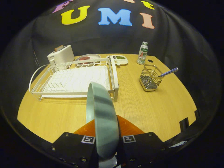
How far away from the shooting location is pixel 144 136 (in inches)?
2.32

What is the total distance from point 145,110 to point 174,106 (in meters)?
0.161

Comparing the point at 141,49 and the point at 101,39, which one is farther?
the point at 101,39

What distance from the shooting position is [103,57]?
0.618 m

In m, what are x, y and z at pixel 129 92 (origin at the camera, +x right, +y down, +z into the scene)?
(0.076, 0.042, 0.327)

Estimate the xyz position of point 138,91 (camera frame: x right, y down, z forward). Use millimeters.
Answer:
(120, 36, 332)

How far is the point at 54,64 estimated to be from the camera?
37.4cm

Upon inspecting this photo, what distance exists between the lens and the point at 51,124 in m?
0.191

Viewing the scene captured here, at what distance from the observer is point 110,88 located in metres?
0.335

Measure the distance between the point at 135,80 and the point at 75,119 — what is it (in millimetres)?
340

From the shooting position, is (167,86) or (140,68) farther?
(140,68)

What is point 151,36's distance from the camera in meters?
0.650

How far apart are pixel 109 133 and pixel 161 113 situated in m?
0.273

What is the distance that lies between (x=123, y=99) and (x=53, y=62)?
1.579 feet

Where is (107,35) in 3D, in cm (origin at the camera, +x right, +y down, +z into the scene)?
(-4.4, -57.1, 62.5)

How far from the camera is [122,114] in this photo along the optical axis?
0.248m

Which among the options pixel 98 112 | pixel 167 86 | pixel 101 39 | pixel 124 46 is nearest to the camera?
pixel 98 112

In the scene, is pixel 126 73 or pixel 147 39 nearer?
pixel 126 73

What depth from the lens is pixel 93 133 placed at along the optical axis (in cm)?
7.3

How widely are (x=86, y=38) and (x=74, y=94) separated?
2.258ft

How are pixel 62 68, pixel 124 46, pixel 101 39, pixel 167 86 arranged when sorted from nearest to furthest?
pixel 167 86
pixel 62 68
pixel 101 39
pixel 124 46

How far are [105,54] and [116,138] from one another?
0.720 meters

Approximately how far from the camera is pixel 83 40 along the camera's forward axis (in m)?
0.613
